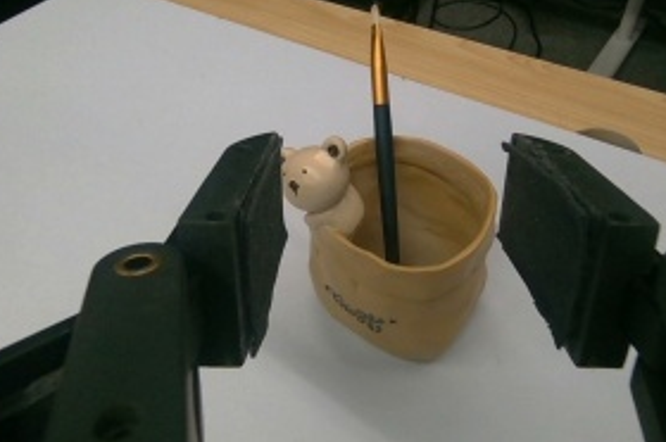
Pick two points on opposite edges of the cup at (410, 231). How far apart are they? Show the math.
Physical size ≈ 9.1 cm
Opposite edges: (364, 336), (447, 149)
Size in the image = √((447 − 364)² + (336 − 149)²) = 205 px
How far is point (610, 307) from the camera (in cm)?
7.6
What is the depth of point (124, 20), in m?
0.50
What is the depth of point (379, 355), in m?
0.24
